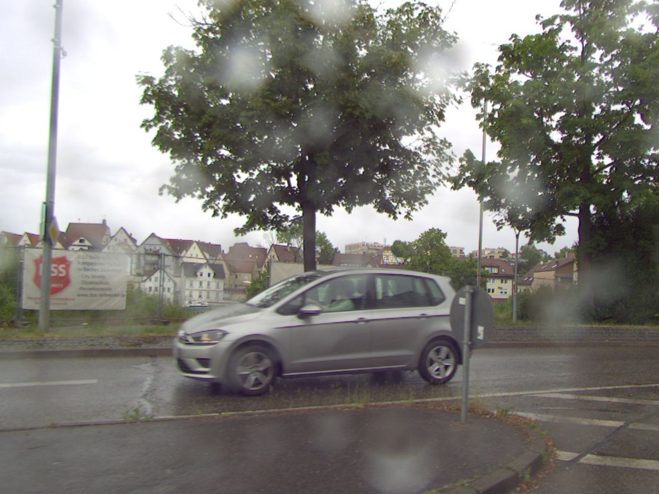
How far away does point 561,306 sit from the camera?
1620 centimetres

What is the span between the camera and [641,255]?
51.4 ft

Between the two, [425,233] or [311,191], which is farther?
[425,233]

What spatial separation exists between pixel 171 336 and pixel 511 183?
12.8 metres

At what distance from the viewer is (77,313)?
1469 cm

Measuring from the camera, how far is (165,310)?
16.5 metres

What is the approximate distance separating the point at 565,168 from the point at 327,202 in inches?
310

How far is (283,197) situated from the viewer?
1181cm

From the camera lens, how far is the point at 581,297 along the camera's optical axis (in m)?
16.4

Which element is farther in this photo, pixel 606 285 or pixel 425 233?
pixel 425 233

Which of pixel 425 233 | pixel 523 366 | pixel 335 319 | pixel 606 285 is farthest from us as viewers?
pixel 425 233

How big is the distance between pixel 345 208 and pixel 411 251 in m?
67.1

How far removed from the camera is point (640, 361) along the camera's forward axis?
10020mm

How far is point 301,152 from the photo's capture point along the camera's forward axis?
35.8 ft

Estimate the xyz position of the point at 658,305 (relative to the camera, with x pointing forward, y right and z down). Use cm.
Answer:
(1538, 955, 164)

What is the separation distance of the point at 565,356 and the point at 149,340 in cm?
777

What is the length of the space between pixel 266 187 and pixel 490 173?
29.5 ft

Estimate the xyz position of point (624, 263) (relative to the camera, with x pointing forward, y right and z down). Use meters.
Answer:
(15.84, 8.78, 0.46)

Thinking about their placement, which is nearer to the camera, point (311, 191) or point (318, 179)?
point (311, 191)

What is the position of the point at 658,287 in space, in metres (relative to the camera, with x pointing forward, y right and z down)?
(15.26, 9.48, 1.13)

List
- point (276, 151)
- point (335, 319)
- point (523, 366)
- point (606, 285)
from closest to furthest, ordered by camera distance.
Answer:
point (335, 319)
point (523, 366)
point (276, 151)
point (606, 285)

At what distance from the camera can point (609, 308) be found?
1616 centimetres

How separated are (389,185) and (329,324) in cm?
652
